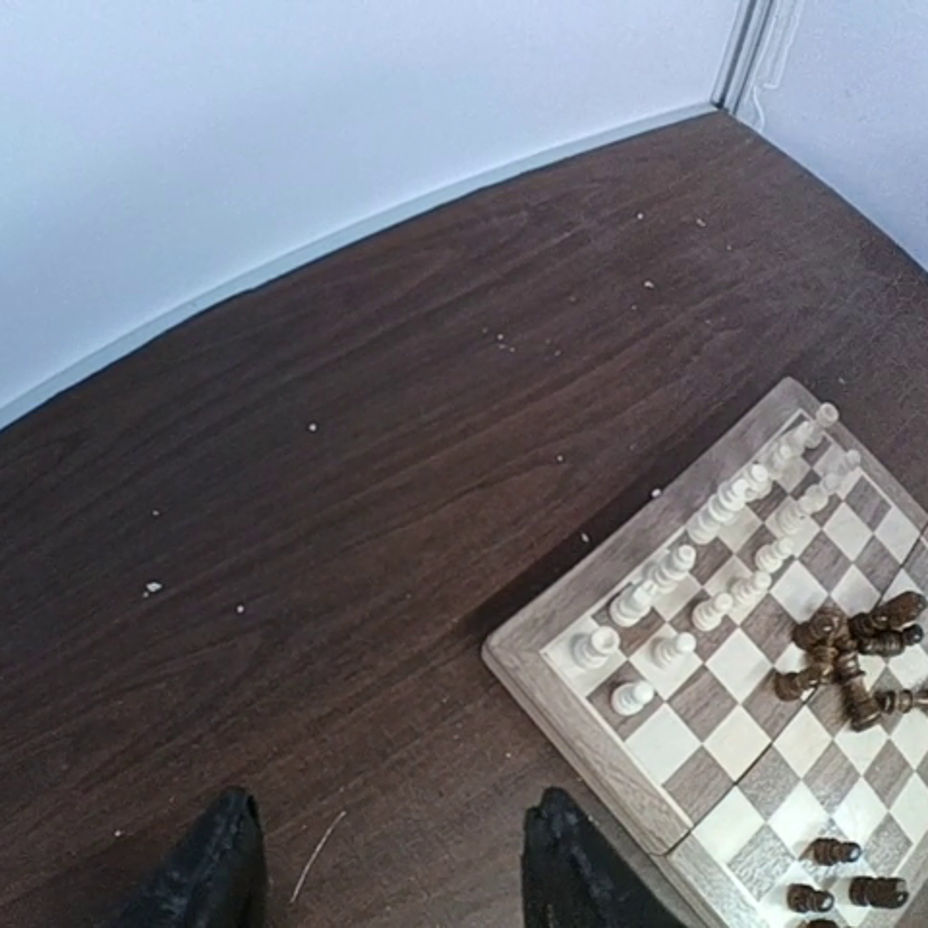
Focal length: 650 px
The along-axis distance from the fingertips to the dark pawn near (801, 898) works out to seven centimetres.
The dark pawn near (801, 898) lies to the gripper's right.
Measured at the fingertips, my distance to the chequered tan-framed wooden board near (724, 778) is twenty-six centimetres.
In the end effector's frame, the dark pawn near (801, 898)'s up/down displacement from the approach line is twenty centimetres down.
